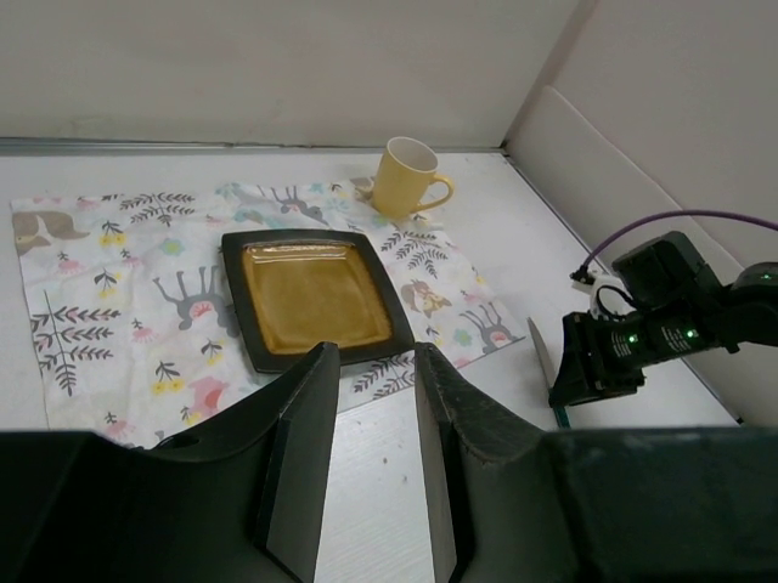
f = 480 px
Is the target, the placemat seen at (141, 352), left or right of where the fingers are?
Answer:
left
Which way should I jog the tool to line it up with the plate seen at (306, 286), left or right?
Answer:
left
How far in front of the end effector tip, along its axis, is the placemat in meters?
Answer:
0.167 metres
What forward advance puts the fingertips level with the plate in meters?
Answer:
0.297 metres
